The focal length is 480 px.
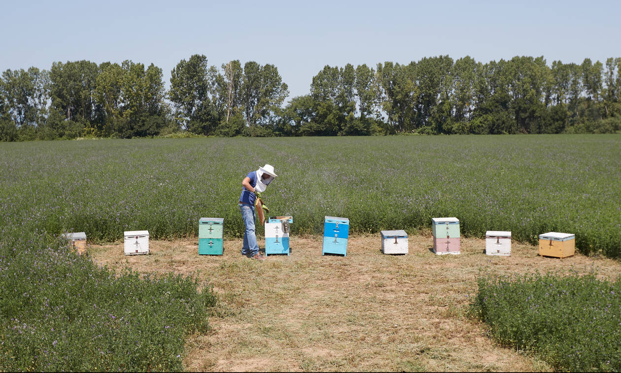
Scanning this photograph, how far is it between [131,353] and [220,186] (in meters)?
12.5

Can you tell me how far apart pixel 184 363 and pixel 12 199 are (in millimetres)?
12540

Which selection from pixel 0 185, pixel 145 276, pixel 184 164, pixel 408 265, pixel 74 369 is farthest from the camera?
pixel 184 164

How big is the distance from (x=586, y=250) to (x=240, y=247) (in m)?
8.48

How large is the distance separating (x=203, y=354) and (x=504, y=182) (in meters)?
15.6

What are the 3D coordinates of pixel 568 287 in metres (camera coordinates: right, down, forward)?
(4.01, 1.57, 7.54)

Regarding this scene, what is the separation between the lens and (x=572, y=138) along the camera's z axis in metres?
61.5

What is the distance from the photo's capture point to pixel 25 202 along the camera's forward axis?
15227 mm

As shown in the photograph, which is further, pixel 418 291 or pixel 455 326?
pixel 418 291

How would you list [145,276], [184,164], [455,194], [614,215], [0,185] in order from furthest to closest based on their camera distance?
1. [184,164]
2. [0,185]
3. [455,194]
4. [614,215]
5. [145,276]

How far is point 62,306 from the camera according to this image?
7.14 metres

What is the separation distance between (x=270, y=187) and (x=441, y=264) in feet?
29.4

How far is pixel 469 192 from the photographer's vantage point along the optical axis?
16.3 meters

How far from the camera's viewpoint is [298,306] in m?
8.24

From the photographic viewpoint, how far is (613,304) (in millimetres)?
6879

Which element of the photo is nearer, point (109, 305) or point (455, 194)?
point (109, 305)

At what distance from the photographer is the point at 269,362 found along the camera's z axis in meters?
6.17

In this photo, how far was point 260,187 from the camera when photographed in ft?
35.9

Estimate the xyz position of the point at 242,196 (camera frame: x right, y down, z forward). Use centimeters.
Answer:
(-161, 23, 1137)

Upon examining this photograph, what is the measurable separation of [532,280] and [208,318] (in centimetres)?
556

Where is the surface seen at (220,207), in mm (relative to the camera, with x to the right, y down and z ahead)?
(-2701, 636, 14516)

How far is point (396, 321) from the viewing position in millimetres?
7539
